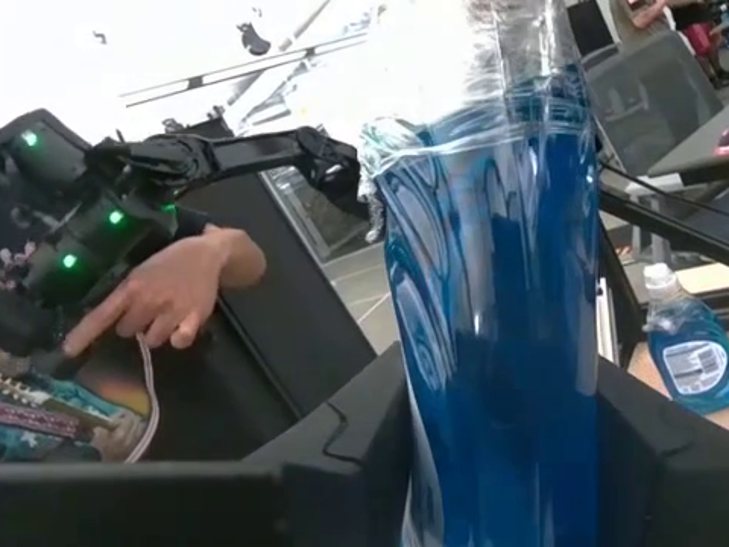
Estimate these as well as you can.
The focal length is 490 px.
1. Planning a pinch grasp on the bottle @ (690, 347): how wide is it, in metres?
around 0.072 m
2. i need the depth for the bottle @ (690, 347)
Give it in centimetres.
around 47.8 cm
